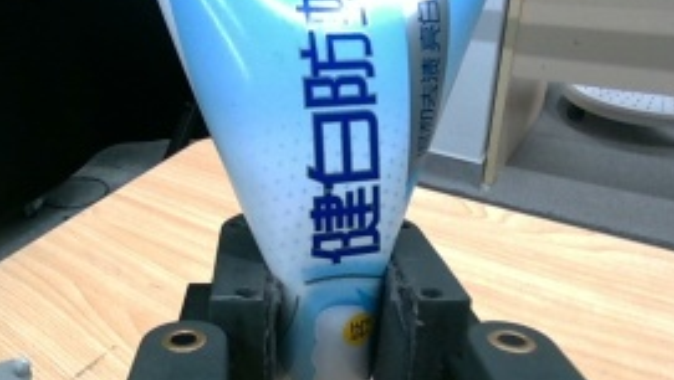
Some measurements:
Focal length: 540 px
Between the spot at (x=1, y=271) and the spot at (x=225, y=276), the nearer to the camera turns out to be the spot at (x=225, y=276).
Between the spot at (x=225, y=276) and the spot at (x=232, y=23), the distance is 4 centimeters.
The image puts the toothpaste tube @ (x=327, y=110) at a depth of 7 centimeters.
By my estimate, the spot at (x=232, y=23) is 7 centimeters from the camera.
A string stretched from the spot at (x=381, y=234) to the toothpaste tube @ (x=327, y=110) would measure 2 centimeters.
In this image, the depth of the spot at (x=381, y=234) is roughly 8 centimeters.
